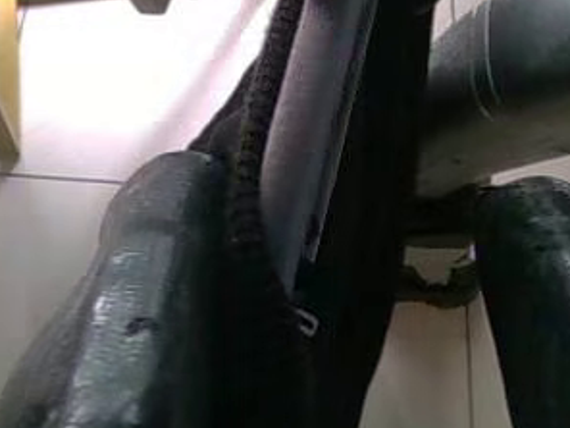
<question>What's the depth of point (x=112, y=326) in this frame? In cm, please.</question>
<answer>Roughly 6.5 centimetres from the viewpoint.</answer>
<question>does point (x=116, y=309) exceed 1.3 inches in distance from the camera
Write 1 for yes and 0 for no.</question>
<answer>1</answer>
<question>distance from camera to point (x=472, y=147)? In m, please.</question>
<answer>I'd say 0.378 metres.</answer>
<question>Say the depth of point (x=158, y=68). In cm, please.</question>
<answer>95.6 centimetres from the camera.</answer>
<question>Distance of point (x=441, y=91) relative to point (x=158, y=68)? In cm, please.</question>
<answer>Around 64.6 centimetres, point to point.</answer>
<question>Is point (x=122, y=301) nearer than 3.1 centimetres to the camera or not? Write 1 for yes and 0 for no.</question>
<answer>0</answer>
